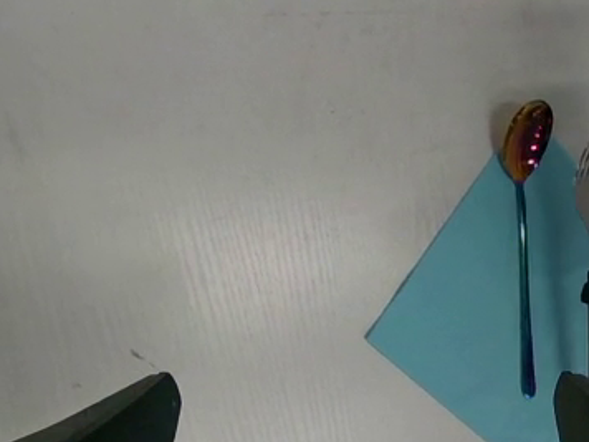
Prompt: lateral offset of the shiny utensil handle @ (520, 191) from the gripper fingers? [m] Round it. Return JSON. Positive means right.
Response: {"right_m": 0.11}

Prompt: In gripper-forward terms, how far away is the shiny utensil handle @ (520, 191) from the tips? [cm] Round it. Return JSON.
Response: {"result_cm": 27}

